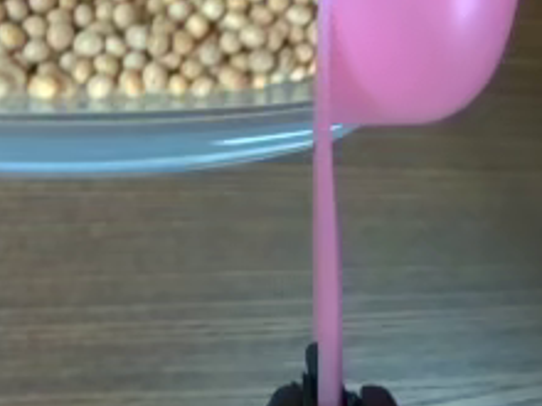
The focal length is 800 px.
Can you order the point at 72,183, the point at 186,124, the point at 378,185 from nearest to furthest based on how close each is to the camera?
the point at 186,124
the point at 72,183
the point at 378,185

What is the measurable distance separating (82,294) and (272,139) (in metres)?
0.092

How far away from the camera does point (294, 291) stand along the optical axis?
26.7 centimetres

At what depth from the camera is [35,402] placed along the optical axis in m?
0.247

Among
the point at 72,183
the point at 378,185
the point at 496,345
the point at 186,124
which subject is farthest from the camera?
the point at 496,345

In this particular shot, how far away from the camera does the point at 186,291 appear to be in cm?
25.6

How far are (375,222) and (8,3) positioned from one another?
13.7 centimetres

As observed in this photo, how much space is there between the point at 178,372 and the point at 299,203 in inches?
2.58

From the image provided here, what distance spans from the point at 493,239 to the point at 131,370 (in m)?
0.134

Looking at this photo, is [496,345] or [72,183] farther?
[496,345]

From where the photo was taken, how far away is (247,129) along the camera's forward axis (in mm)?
183

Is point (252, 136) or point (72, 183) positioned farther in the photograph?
point (72, 183)

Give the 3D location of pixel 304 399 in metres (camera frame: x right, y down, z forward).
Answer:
(0.004, 0.021, 0.089)

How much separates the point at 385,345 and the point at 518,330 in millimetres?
56

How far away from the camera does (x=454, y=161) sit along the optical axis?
10.98 inches

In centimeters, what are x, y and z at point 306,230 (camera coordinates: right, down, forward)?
(1.2, 0.9, 26.5)

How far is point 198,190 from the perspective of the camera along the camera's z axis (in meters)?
0.254

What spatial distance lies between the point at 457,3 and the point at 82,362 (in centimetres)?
17.9

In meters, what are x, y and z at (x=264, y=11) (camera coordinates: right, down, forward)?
(-0.001, -0.051, 0.210)

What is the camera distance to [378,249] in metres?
0.275

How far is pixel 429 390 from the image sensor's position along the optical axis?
0.951 feet

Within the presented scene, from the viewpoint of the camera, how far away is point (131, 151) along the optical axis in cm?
17.2

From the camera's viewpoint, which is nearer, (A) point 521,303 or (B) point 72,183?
(B) point 72,183
